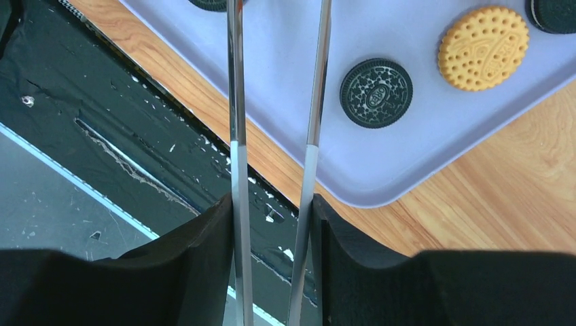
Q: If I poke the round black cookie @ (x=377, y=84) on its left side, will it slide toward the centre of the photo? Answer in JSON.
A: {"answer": "no"}
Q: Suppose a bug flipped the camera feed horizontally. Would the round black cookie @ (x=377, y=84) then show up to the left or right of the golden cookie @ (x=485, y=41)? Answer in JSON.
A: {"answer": "right"}
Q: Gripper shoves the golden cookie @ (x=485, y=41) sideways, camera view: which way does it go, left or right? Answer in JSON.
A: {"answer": "right"}
